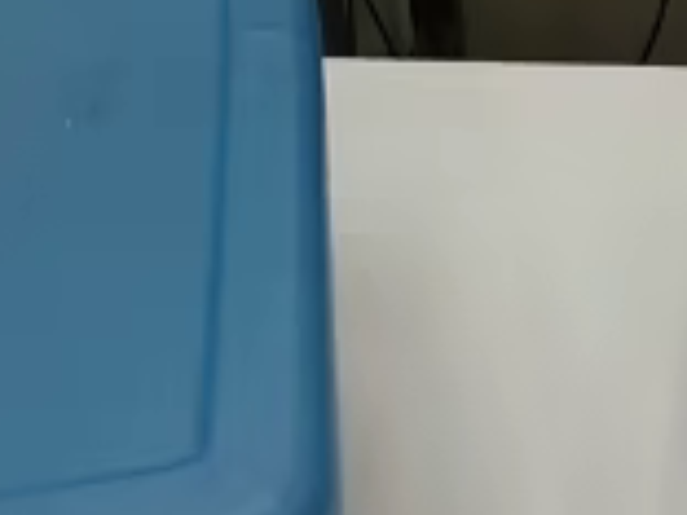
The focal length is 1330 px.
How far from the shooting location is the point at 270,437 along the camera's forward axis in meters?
0.316

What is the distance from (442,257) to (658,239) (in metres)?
0.109

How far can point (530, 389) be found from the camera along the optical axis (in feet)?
1.967

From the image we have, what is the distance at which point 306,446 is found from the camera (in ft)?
1.036

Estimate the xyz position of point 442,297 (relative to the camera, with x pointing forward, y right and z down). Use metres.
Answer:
(0.650, 0.048, 0.019)

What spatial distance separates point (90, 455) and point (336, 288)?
13.73 inches

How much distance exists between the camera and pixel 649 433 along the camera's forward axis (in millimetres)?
571

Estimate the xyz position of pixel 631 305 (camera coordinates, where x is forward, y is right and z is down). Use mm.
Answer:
(628, 137, 23)

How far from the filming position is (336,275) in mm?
673

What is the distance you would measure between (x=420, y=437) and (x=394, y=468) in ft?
0.066

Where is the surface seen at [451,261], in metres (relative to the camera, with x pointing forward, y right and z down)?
(0.668, 0.054, 0.002)

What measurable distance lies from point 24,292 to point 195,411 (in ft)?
0.226

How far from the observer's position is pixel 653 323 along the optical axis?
0.618 meters

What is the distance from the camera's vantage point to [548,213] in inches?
26.94

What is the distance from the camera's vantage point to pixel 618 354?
607 mm

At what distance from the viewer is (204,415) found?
32.5cm
